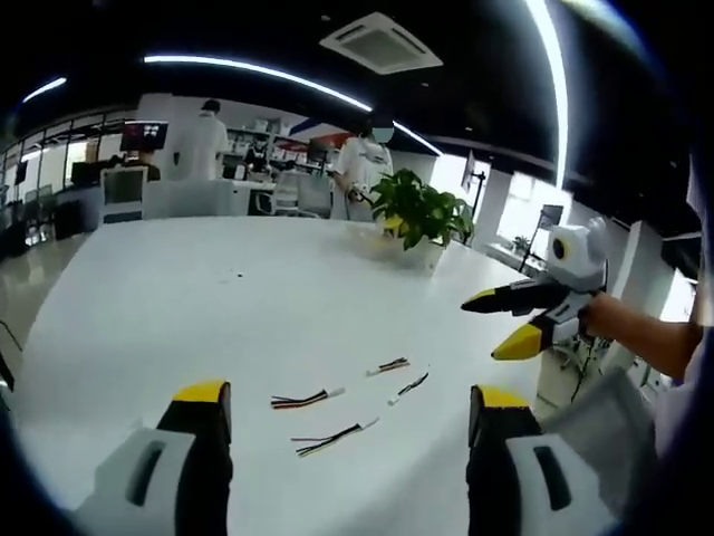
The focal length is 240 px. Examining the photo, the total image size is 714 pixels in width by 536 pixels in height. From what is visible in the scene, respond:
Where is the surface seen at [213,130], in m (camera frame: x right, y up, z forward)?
(-1.876, 1.936, 2.245)

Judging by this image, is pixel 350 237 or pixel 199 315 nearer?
pixel 199 315

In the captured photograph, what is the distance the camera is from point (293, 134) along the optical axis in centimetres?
480.2

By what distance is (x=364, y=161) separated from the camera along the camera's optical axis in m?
1.47

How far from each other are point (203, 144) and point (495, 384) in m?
3.48

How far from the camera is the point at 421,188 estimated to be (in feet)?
2.46

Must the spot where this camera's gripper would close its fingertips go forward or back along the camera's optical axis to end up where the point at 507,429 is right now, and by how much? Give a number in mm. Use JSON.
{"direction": "back", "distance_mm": 74}

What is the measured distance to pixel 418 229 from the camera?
73.2 centimetres

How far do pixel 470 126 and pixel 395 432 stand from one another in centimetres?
540.9

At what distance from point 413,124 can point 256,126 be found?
3710mm

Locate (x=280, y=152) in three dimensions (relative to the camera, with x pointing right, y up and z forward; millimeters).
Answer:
(-1717, 2844, 4676)

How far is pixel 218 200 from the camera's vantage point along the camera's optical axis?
0.95m

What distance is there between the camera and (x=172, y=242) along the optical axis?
529 mm

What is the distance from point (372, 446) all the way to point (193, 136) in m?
3.48

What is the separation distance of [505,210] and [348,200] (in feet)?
14.98

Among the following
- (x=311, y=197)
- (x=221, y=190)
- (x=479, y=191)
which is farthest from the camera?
(x=311, y=197)

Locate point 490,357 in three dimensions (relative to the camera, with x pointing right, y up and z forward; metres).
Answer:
(0.273, -0.164, 0.401)

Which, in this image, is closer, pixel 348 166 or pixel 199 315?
pixel 199 315

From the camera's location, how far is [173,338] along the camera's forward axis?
0.823 ft

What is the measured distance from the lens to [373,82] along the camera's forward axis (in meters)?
3.24

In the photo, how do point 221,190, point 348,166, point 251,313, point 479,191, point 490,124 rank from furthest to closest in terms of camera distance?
point 490,124, point 479,191, point 348,166, point 221,190, point 251,313

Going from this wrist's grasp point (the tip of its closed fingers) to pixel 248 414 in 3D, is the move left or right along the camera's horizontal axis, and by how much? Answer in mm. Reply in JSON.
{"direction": "left", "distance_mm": 111}

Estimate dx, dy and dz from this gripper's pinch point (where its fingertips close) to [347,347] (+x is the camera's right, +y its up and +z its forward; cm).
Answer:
(-1.0, -5.9, 22.8)

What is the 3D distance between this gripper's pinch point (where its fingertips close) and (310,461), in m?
0.14

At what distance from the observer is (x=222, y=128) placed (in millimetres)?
2366

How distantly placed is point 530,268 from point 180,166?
486.1 cm

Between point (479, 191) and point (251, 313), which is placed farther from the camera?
point (479, 191)
